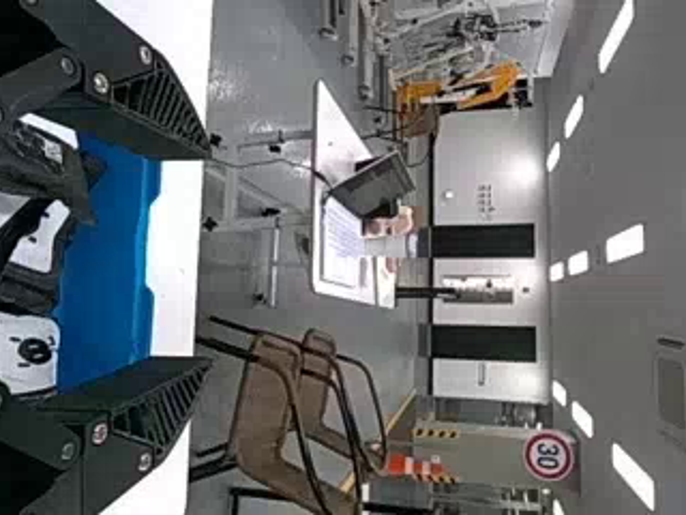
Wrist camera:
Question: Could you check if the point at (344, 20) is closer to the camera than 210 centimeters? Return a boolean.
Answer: False

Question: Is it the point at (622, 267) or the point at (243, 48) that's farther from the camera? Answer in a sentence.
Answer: I think the point at (622, 267).

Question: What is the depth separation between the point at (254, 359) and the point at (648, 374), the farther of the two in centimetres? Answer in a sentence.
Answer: The point at (648, 374) sits 291 centimeters further back.

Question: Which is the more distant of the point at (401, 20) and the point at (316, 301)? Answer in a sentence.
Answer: The farther one is the point at (401, 20).

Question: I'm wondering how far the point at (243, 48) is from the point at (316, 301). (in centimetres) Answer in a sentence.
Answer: It's about 175 centimeters.

